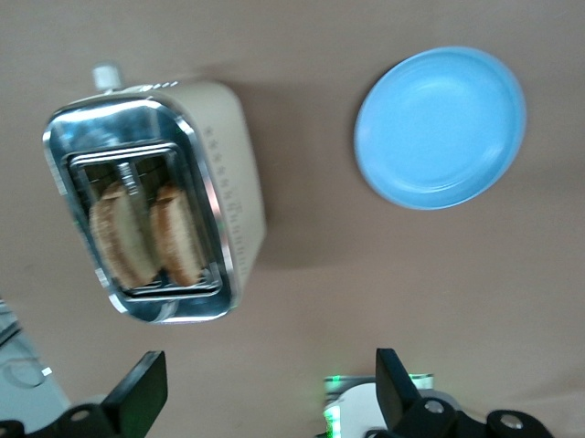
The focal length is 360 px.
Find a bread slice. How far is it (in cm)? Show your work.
Pixel: (177, 242)
Edges: (161, 188), (190, 285)
Span in the image = sqrt((190 - 161)^2 + (285 - 188)^2) = 101 px
Real span: about 9.7 cm
Distance from the camera = focal length * real span / span in the image = 360 * 9.7 / 101 = 34.6 cm
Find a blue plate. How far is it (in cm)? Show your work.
Pixel: (441, 123)
Edges: (406, 59), (474, 196)
Span in the image = sqrt((474 - 406)^2 + (196 - 59)^2) = 153 px
Real span: about 19.7 cm
Distance from the camera = focal length * real span / span in the image = 360 * 19.7 / 153 = 46.4 cm
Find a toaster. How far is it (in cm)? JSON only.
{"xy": [141, 139], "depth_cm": 31.0}
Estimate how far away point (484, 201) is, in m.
0.49
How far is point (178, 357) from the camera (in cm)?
68.0
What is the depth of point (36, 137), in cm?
51.3
